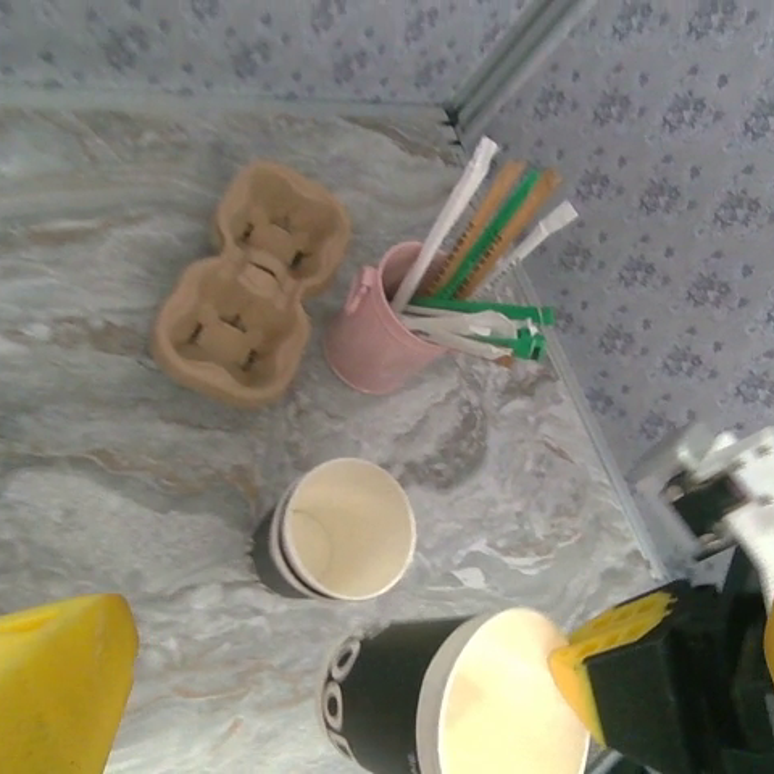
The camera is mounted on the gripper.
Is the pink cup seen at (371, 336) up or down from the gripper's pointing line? down
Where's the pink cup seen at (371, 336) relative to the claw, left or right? left
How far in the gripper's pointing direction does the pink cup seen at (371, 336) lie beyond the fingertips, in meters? 0.414
